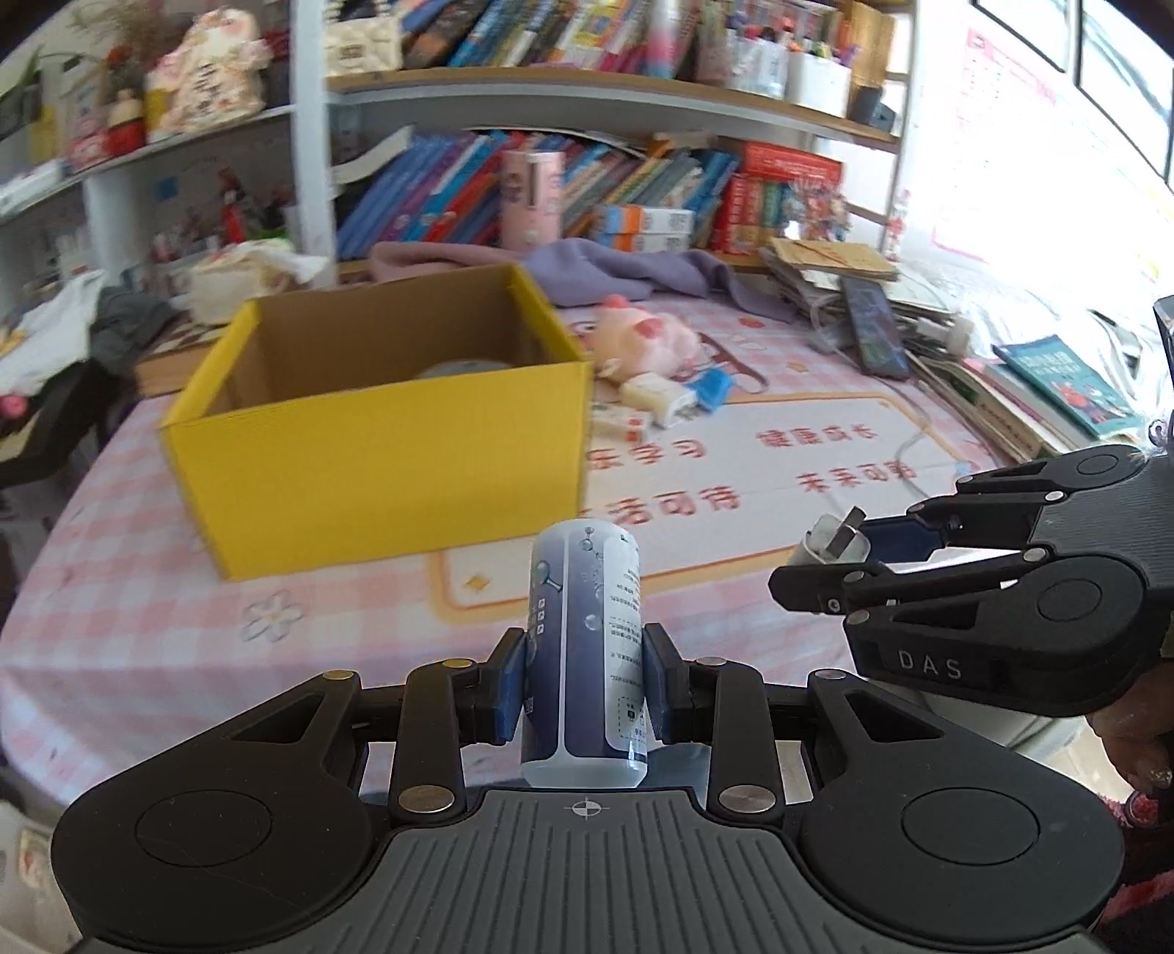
Which half of the picture (right or left) would you mask so that the part of the yellow cardboard box at <307, 442> disappears? Answer: Left.
Suppose a drawer is sized exactly for the pink plush toy. Could the yellow cardboard box at <307, 442> go in it? Answer: No.
Which would more easily pass through a narrow gap, the pink plush toy or the yellow cardboard box at <307, 442>? Answer: The pink plush toy.
